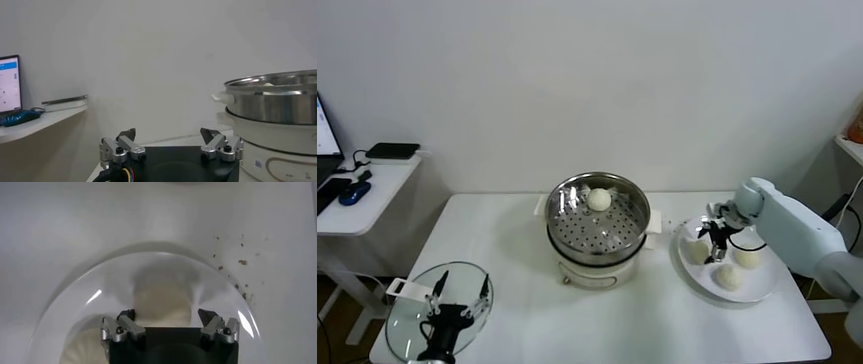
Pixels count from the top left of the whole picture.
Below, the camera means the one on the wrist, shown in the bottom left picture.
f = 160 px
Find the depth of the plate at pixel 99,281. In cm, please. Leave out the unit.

21.7

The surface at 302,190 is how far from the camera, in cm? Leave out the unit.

30.1

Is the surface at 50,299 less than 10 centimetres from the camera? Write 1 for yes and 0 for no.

0

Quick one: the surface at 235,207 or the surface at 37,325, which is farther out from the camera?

surface at 235,207

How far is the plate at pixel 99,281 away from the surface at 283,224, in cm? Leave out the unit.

32.5

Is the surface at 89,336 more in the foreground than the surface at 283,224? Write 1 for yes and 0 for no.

1

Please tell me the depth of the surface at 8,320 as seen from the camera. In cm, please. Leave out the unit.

21.5

